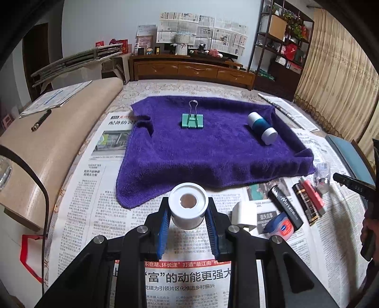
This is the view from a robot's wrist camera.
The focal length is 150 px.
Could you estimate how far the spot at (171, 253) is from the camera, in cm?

13.4 centimetres

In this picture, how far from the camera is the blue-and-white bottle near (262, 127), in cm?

26.5 centimetres

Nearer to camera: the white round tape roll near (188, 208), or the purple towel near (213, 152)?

the white round tape roll

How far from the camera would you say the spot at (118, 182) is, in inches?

6.5 inches

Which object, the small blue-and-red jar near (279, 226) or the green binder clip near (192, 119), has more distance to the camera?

the green binder clip

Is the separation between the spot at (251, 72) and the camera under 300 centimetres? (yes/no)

yes

